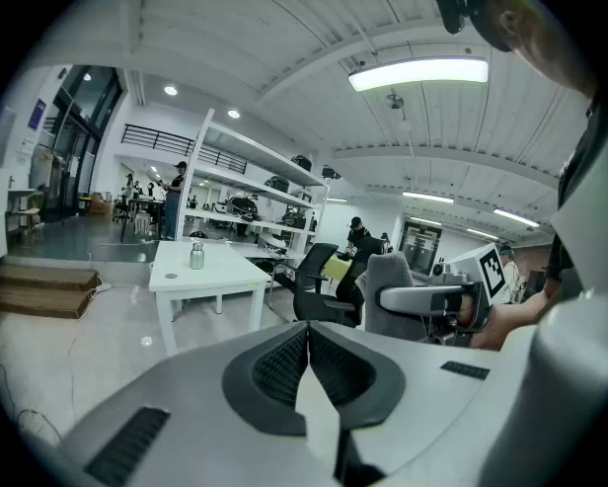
[request] What's the range from the camera to the spot at (378, 118)? Tell me briefly.
[reply] Roughly 5 feet from the viewpoint.
[request] What's the range from the camera to the spot at (220, 132)? Answer in a sentence.
[reply] The spot at (220, 132) sits about 4 feet away.
[request] Range to the spot at (188, 153)? Tell me briefly.
[reply] About 16 feet.
[request] Tell me the distance from the camera to the spot at (319, 294). Answer in a sentence.
[reply] It's roughly 5 feet from the lens.
